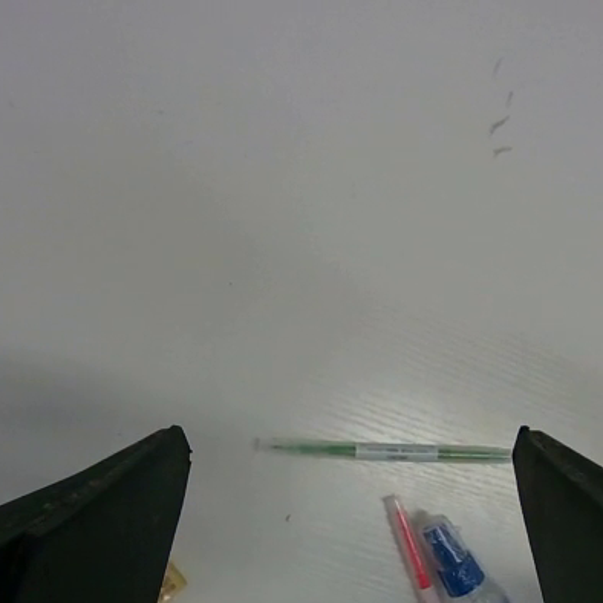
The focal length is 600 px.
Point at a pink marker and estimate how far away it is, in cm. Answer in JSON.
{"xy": [426, 593], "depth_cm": 33.5}
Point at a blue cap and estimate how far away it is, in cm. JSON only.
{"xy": [459, 574], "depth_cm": 32.3}
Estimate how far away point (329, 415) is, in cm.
33.8
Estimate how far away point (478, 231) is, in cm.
37.0
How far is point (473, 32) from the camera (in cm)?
38.5
